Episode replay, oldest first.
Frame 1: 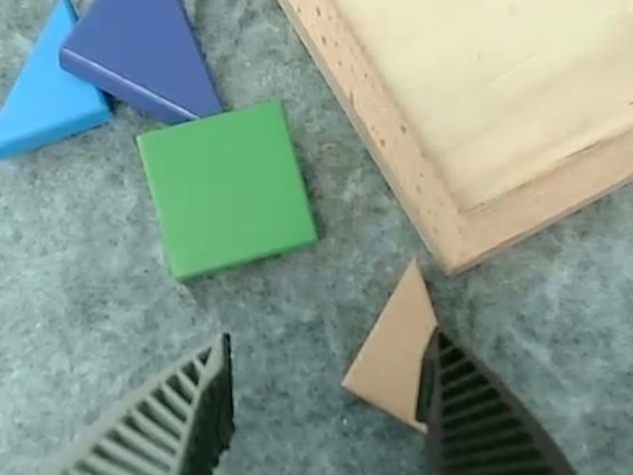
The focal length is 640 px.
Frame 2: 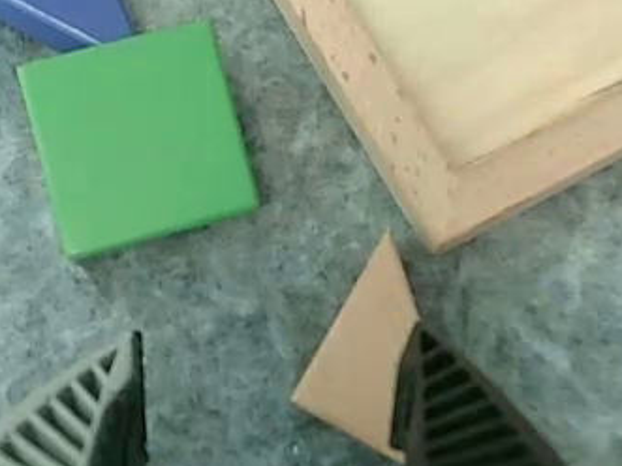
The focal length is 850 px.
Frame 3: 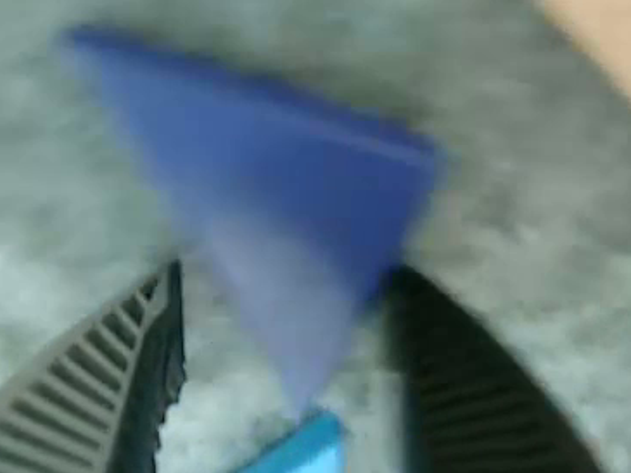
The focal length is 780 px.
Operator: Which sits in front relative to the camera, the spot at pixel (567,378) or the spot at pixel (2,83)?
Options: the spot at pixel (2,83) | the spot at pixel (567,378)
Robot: the spot at pixel (2,83)
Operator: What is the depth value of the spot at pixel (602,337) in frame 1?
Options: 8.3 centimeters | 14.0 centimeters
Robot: 14.0 centimeters
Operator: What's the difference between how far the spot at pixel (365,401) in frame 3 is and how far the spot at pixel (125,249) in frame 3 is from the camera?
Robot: 2.5 centimeters.
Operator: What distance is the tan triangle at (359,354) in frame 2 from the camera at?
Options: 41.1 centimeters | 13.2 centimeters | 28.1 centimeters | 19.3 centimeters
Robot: 13.2 centimeters
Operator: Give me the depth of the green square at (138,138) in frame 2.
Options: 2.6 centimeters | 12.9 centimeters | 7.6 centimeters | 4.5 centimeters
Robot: 12.9 centimeters
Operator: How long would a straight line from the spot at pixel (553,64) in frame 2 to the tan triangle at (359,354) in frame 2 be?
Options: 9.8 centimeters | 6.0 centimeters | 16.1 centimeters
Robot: 6.0 centimeters
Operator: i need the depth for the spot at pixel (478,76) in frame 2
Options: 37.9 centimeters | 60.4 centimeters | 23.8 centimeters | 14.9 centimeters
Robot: 14.9 centimeters
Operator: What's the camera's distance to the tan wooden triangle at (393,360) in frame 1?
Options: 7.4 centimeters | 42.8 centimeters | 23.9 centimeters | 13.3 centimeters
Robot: 13.3 centimeters
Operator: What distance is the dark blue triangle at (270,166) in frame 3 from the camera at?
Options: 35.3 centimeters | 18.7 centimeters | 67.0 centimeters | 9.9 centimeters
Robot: 9.9 centimeters
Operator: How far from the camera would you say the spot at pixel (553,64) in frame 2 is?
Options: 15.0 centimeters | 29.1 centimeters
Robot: 15.0 centimeters
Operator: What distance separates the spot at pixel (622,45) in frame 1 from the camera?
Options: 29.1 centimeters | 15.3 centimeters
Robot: 15.3 centimeters
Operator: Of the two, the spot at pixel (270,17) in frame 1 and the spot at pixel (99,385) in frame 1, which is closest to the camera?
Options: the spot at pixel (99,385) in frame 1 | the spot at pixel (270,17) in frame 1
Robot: the spot at pixel (99,385) in frame 1
